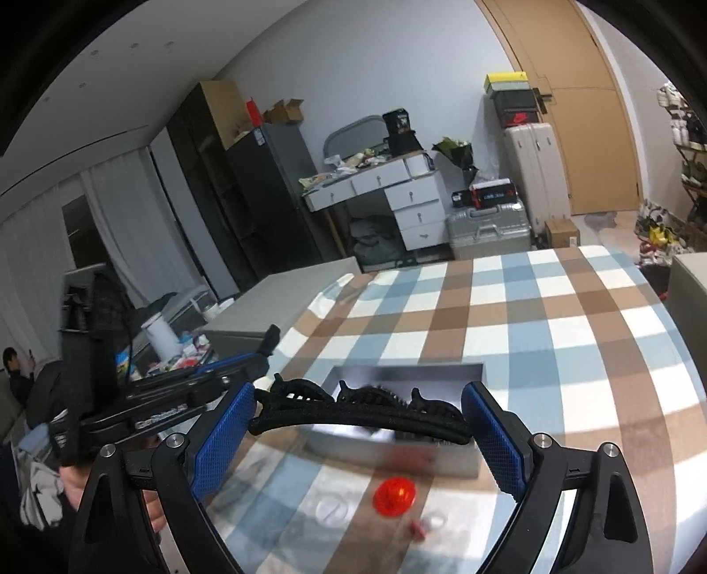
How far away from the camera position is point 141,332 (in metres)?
1.31

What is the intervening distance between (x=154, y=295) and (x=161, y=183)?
4.509 feet

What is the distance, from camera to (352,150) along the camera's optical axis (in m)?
1.95

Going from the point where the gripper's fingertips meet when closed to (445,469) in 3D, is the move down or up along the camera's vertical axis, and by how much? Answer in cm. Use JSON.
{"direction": "down", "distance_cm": 10.8}

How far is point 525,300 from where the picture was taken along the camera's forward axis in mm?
390

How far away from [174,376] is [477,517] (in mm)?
285

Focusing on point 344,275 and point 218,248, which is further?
point 218,248

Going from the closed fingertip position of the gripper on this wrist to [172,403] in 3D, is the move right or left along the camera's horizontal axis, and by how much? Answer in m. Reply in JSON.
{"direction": "left", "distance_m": 0.104}

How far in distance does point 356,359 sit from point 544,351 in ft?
0.94

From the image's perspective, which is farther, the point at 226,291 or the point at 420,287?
the point at 226,291

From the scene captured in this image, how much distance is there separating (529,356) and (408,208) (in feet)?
5.16

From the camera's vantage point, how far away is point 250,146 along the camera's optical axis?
1771 mm

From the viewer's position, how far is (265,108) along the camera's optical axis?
2.01 metres

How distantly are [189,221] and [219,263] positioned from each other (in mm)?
642

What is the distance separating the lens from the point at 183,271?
2891 mm

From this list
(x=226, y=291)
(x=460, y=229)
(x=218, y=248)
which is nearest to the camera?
(x=460, y=229)

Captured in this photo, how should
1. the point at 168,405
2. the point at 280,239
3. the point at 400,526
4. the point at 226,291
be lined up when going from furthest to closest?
1. the point at 226,291
2. the point at 280,239
3. the point at 400,526
4. the point at 168,405

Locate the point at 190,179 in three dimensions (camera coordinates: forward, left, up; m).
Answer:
(2.288, 1.837, 1.383)

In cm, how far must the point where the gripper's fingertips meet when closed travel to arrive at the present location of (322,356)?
36.2

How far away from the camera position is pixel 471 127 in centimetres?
157.1

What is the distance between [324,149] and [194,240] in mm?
1870

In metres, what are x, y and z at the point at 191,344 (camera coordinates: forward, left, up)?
(0.998, 0.723, -0.159)

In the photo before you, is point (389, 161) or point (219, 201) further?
point (219, 201)

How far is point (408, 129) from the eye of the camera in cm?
145.2

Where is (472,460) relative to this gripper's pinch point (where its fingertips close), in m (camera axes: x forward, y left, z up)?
(0.053, -0.089, -0.088)

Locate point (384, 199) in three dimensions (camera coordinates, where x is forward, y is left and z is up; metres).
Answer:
(2.109, -0.195, 0.881)

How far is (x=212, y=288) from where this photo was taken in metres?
3.04
